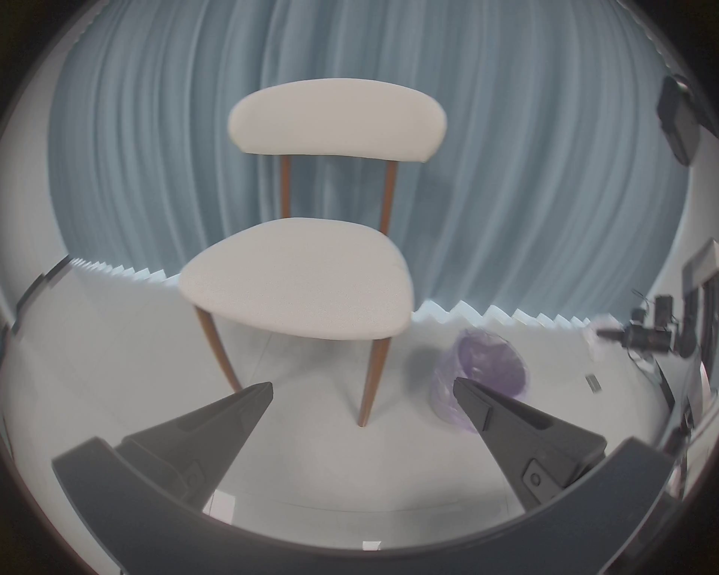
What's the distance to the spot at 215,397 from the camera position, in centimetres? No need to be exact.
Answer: 48 centimetres.
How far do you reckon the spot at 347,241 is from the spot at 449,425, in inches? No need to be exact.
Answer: 24 inches.
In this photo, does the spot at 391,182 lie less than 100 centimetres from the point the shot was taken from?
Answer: Yes.
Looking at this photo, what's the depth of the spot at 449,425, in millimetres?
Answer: 491 millimetres.
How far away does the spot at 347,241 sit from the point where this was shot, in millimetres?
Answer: 398 millimetres.
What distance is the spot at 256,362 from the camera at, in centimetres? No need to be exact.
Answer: 60 centimetres.
